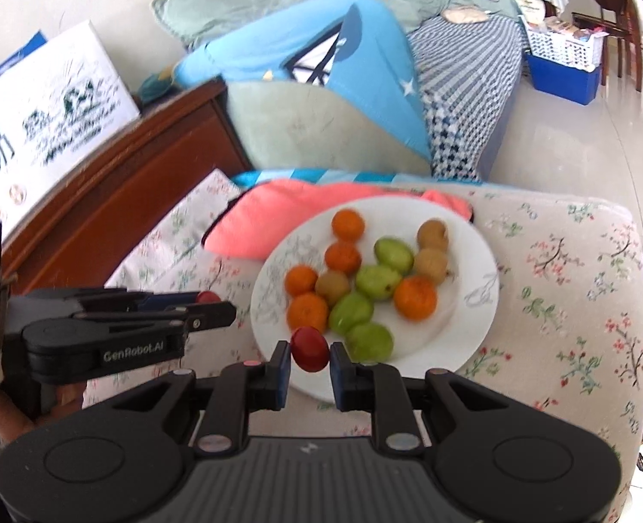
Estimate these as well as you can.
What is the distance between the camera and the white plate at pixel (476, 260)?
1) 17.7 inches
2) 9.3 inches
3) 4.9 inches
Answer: 2
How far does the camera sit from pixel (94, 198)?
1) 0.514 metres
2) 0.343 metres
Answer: 2
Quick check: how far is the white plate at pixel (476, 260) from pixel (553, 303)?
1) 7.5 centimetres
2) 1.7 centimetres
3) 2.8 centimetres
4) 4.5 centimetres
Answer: 1
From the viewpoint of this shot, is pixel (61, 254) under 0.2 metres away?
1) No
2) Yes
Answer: 1
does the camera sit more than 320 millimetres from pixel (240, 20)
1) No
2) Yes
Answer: 2
